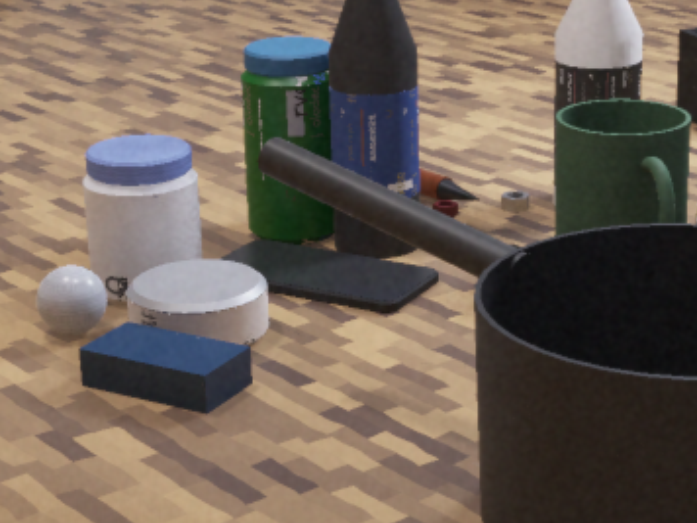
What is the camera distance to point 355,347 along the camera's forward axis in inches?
42.14

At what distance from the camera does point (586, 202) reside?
1138mm

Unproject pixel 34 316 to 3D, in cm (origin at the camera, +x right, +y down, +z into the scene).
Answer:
(-19.9, 3.5, 113.4)

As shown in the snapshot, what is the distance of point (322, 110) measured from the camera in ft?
3.99

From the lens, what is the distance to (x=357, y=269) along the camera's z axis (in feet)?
3.85

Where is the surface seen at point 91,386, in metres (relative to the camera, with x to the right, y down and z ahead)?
(-0.148, 0.072, 1.026)

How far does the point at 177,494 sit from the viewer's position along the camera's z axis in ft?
2.95

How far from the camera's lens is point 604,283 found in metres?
0.92

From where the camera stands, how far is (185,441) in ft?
3.14

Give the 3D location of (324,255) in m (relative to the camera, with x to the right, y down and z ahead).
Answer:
(-0.016, -0.004, 1.201)

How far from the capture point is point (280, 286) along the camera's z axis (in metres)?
1.15

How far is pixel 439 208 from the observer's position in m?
1.29
